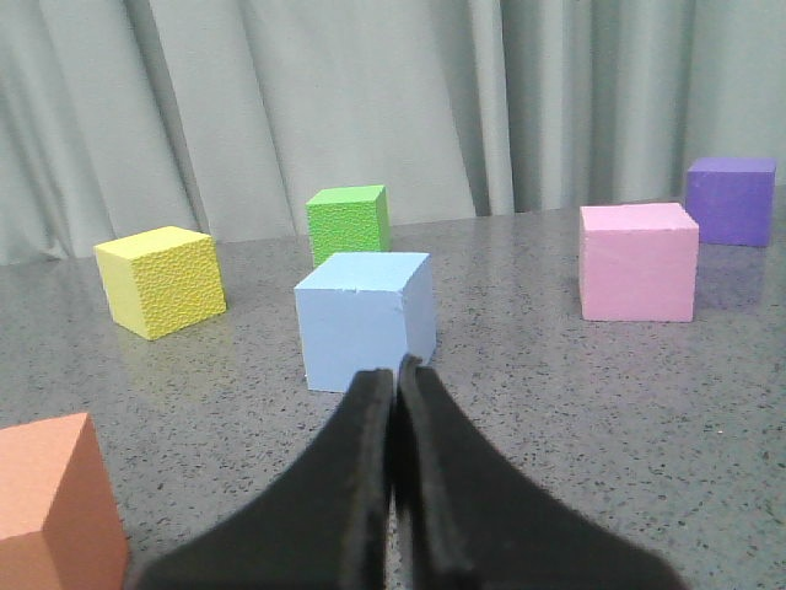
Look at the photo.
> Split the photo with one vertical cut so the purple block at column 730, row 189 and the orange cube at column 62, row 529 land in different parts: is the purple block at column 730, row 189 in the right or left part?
right
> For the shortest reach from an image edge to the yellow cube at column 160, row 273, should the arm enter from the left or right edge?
left
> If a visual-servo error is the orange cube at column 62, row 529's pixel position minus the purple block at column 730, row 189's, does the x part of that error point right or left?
left
